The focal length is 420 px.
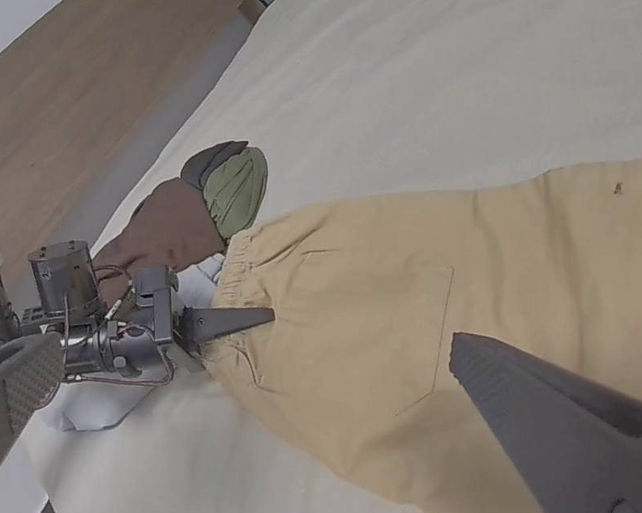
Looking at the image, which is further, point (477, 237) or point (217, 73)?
point (217, 73)

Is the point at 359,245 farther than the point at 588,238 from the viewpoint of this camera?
Yes

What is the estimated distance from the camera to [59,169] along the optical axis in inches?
34.57

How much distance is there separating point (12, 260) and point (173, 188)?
0.495 meters

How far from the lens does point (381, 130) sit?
0.496 m

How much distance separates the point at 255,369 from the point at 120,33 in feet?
3.451

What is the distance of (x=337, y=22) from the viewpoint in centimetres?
79.8

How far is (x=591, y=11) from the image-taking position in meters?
0.360

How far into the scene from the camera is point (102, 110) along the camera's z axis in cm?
94.7

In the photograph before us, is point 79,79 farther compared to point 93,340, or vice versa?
point 79,79

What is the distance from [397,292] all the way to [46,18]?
3.608ft

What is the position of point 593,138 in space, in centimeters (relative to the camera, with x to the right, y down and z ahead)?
(22.1, -8.0, 30.2)

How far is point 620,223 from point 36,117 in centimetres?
109.3

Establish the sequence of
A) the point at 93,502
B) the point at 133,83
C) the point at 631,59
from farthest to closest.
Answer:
the point at 133,83 > the point at 93,502 > the point at 631,59

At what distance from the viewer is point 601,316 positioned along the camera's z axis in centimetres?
22.6

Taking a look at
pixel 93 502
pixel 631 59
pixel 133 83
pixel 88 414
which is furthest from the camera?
pixel 133 83

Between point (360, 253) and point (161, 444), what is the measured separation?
280mm

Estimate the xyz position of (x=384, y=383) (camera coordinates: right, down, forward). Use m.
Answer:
(0.042, 0.083, 0.282)

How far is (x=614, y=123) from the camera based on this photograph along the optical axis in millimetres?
294

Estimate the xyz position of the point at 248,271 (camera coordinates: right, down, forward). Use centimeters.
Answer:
(-7.0, 1.6, 41.4)

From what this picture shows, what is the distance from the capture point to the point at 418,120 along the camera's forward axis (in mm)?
458

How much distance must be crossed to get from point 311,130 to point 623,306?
0.481 metres

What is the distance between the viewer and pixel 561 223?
26.8 cm
